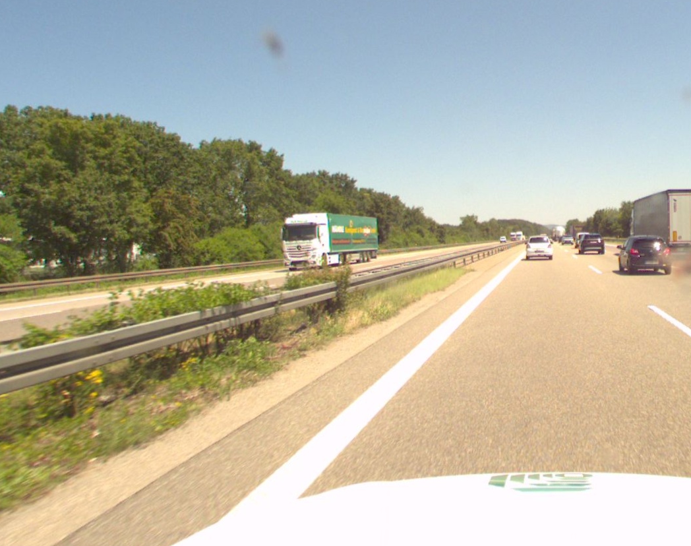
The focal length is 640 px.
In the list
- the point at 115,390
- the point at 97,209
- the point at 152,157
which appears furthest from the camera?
the point at 152,157

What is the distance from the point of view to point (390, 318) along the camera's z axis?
41.9ft

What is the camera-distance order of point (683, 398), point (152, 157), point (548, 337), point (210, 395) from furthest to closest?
point (152, 157) → point (548, 337) → point (210, 395) → point (683, 398)

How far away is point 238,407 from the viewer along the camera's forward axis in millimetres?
6581

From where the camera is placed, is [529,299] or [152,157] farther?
[152,157]

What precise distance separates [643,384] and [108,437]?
4665 mm

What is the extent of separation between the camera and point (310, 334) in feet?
36.3

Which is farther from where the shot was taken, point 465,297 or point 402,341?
point 465,297

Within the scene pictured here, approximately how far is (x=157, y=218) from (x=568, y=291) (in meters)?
38.5

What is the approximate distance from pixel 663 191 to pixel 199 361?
32.1 meters

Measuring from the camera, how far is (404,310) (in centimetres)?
1399

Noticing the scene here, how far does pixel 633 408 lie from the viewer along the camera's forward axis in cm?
516

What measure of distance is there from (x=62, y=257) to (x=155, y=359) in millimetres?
34255

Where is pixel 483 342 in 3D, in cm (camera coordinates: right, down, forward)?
(201, 100, 906)

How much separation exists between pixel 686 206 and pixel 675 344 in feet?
89.4

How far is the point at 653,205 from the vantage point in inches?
1440

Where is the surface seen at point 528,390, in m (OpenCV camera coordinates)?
(1.80, 1.15, 6.09)

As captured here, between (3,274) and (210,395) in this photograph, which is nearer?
(210,395)

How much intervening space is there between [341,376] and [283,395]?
0.81 metres

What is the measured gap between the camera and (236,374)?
317 inches

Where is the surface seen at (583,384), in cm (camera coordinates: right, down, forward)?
(239, 113, 615)

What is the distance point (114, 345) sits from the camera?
23.5 ft

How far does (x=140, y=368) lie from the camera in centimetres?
853
